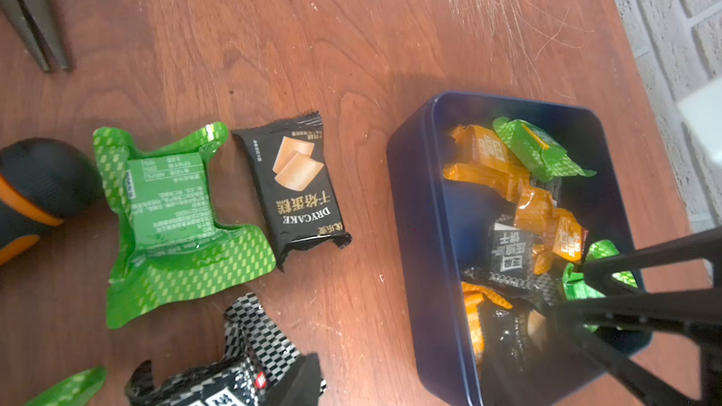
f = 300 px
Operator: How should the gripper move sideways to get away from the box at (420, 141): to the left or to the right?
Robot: left
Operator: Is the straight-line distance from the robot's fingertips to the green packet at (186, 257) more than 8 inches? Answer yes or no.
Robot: No.
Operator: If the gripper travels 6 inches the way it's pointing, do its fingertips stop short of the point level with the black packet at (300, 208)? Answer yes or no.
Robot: No.
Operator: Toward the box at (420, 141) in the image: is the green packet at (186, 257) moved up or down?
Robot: up
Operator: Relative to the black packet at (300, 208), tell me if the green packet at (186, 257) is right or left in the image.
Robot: left
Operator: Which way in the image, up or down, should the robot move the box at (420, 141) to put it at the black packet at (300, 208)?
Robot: down
